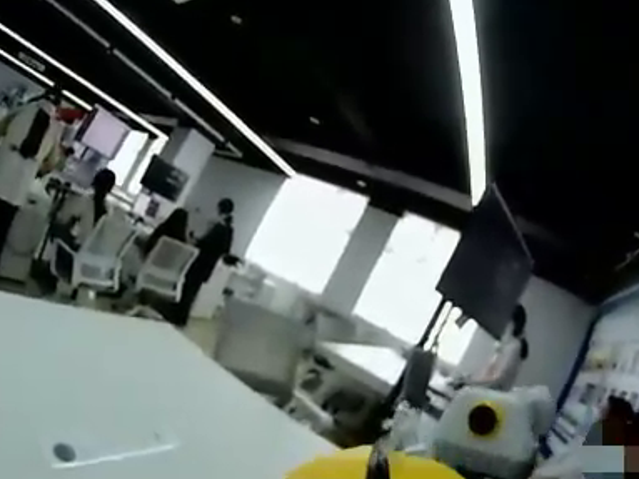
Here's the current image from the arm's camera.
**Assess if the spot at [184, 419] is at a larger distance from the camera than the spot at [397, 24].**
No

**Report the depth value at the spot at [176, 252]. Tell me briefly.**
Depth: 301cm.

**How far back from the lens is the spot at [461, 359]? Tell me briefly.**
Around 397cm.

**Checking: how far is the spot at [182, 312] from my camera right now? Tell me briefly.**
Roughly 351cm from the viewpoint.

